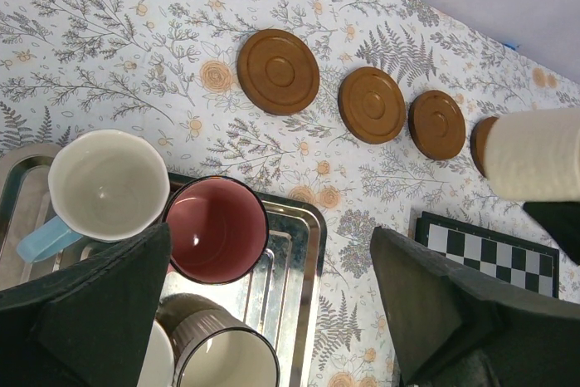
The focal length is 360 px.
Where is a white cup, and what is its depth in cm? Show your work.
Pixel: (552, 162)
Opposite edges: (552, 110), (552, 200)
Apparent size = 200 - 110 = 90 px
Actual size ≈ 9.1 cm
Distance from the camera = focal length · actual size / apparent size = 360 · 9.1 / 90 = 36.4 cm
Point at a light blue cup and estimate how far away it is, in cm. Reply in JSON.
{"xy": [107, 177], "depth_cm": 33.9}
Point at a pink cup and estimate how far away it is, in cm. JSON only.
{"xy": [214, 216], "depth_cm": 40.2}
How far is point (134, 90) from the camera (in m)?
0.383
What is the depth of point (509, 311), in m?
0.064
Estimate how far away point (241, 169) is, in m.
0.422
